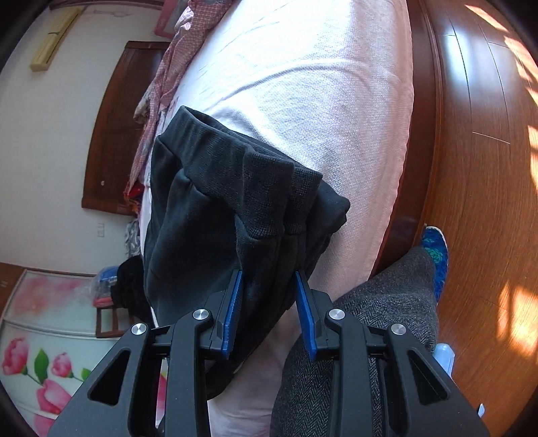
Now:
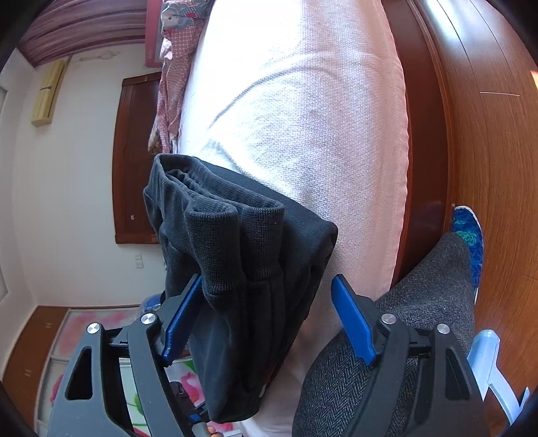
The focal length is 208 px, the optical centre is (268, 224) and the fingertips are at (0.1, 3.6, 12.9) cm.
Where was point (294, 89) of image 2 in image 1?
[331, 84]
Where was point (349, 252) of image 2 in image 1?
[349, 232]
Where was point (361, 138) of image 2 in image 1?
[375, 139]
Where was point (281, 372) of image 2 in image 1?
[261, 347]
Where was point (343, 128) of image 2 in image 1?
[363, 127]
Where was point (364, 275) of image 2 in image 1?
[354, 258]
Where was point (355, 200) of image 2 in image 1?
[362, 187]
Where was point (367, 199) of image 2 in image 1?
[370, 189]
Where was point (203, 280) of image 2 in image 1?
[240, 225]
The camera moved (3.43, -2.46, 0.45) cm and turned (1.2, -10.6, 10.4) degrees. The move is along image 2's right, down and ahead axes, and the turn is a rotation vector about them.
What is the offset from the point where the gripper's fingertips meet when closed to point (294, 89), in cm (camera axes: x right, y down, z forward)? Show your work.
Same point in image 1: (331, 84)
Lens distortion: too large to triangulate
Depth by eye ~ 11.8 cm
Right of the camera ~ 1.7 cm
Down from the camera ~ -9.1 cm
From the fingertips = (right, down, depth) - fingertips = (1.7, -9.1, 11.8) - (0.1, 3.6, 12.9) = (1.6, -12.7, -1.1) cm
Between the fingers? no
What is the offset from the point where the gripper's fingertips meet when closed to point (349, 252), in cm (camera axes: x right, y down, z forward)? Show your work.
Same point in image 1: (349, 232)
Lens distortion: small
With the camera's turn undone = (349, 232) rotated by (-1.2, 10.6, -10.4) degrees = (398, 217)
Shift in x = 398 - 349 = 49 px
Pixels from centre = 398 - 268 = 130 px
Depth = (focal length * move right - pixels from centre * move ahead) / shift = (208 * 3.43 - 130 * 0.45) / 49 = (713.44 - 58.5) / 49 = 654.94 / 49 = 13.4 cm
Right of the camera ~ 5.5 cm
Down from the camera ~ 1.9 cm
From the fingertips = (right, down, depth) - fingertips = (5.5, 1.9, 13.4) - (0.1, 3.6, 12.9) = (5.4, -1.7, 0.5) cm
Between the fingers? no
